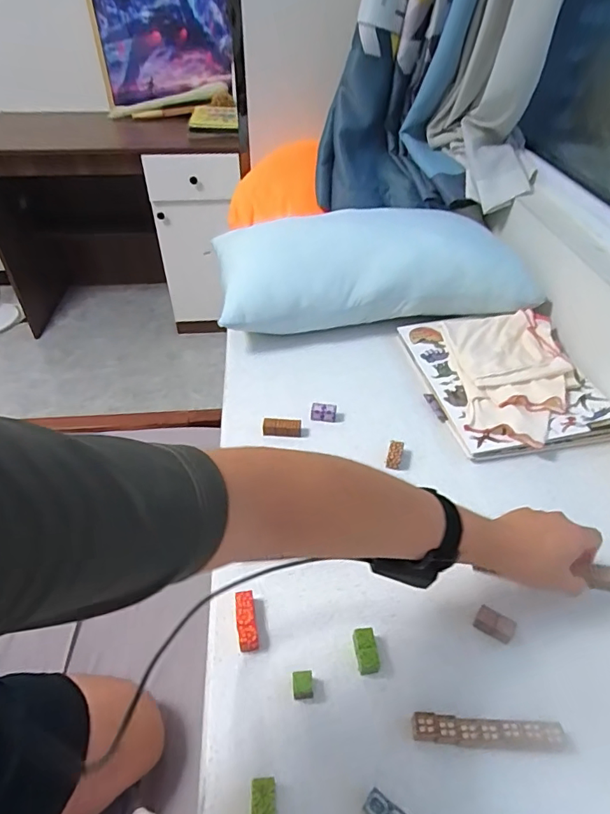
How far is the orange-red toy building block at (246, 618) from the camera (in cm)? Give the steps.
Opposite edges: (242, 591), (250, 652)
True span ≈ 7.1 cm
Span in pixels = √((250 − 242)² + (652 − 591)²) = 62 px
Focal length ≈ 490 px
Depth = focal length × true span ÷ span in pixels = 490 × 7.1 ÷ 62 = 56.1 cm
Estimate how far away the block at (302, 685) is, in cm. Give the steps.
Opposite edges: (302, 670), (302, 700)
True span ≈ 3.1 cm
Span in pixels = 700 − 670 = 30 px
Depth = focal length × true span ÷ span in pixels = 490 × 3.1 ÷ 30 = 50.6 cm
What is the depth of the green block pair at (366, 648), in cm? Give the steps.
Opposite edges: (361, 628), (370, 675)
True span ≈ 5.2 cm
Span in pixels = √((370 − 361)² + (675 − 628)²) = 48 px
Depth = focal length × true span ÷ span in pixels = 490 × 5.2 ÷ 48 = 53.1 cm
